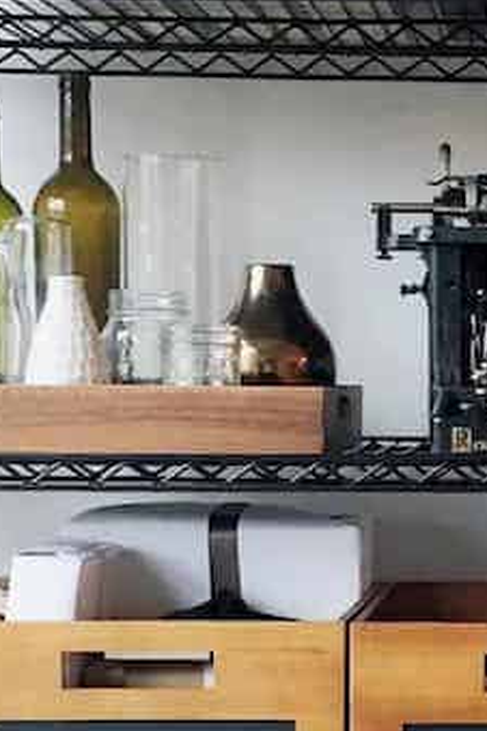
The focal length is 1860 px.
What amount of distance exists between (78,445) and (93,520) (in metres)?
0.15

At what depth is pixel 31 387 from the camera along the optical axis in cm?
155

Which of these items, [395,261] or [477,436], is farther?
[395,261]

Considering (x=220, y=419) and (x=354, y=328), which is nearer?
(x=220, y=419)

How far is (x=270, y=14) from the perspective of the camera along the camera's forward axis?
1.79 metres

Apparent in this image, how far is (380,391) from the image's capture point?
74.6 inches

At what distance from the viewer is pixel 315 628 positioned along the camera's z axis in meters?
1.51

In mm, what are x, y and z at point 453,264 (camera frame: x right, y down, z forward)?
(172, -83, 1529)

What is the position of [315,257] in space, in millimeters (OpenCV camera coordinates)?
(73, -109, 1898)

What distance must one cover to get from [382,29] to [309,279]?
26 cm

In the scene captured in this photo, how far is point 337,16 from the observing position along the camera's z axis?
5.84 ft

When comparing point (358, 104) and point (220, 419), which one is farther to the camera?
point (358, 104)

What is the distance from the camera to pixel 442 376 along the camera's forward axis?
1525 millimetres

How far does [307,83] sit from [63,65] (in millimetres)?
245

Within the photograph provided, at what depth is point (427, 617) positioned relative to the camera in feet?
5.75

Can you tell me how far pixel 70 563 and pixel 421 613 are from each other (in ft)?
1.26

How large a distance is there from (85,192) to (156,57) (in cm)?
20

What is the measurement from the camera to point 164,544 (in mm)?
1632

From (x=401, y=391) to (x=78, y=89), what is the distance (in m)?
0.44

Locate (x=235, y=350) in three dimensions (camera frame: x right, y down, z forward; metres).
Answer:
(-0.01, -0.01, 1.61)

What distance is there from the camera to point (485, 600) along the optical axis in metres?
1.78
